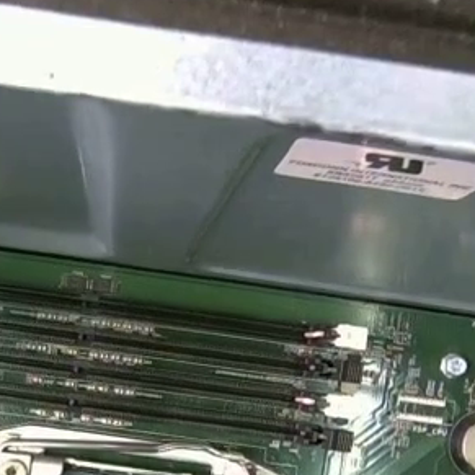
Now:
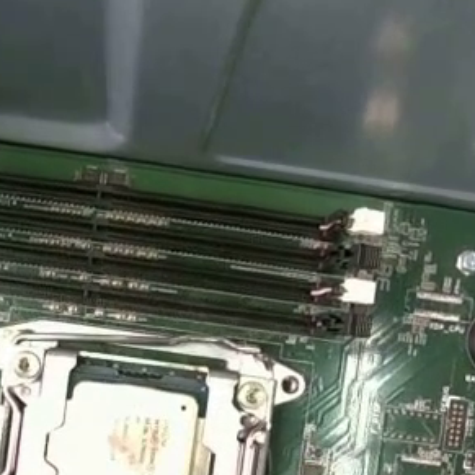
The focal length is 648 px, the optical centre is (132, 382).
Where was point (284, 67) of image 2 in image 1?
[262, 228]
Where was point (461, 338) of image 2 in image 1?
[443, 441]
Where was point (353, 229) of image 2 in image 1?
[336, 343]
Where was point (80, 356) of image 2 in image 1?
[67, 463]
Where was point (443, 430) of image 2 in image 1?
out of view
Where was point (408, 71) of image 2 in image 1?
[384, 238]
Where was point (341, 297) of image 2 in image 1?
[324, 410]
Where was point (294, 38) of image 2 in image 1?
[269, 214]
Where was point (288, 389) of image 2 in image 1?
out of view
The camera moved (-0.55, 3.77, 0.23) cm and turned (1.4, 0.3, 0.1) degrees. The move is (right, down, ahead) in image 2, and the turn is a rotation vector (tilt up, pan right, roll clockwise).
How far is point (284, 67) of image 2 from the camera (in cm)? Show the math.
In image 1: (262, 228)
Lens distortion: small
Corrected for the turn = (262, 228) rotated by (-1.4, -0.3, -0.1) degrees = (258, 245)
Parallax in y = 245 − 67 = 178 px
Pixels from centre = 245 − 382 = -137 px
Depth = (focal length × move down − pixels from centre × move ahead) / parallax = (648 × 3.77 − (-137) × 0.23) / 178 = (2442.96 − (-31.51)) / 178 = 2474.47 / 178 = 13.9 cm
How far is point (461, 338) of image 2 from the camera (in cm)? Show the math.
In image 1: (443, 441)
Lens distortion: small
Corrected for the turn = (443, 441) rotated by (-1.4, -0.3, -0.1) degrees = (440, 456)
Parallax in y = 456 − 338 = 118 px
Pixels from centre = 456 − 382 = 74 px
Depth = (focal length × move down − pixels from centre × move ahead) / parallax = (648 × 3.77 − 74 × 0.23) / 118 = (2442.96 − 17.02) / 118 = 2425.94 / 118 = 20.6 cm
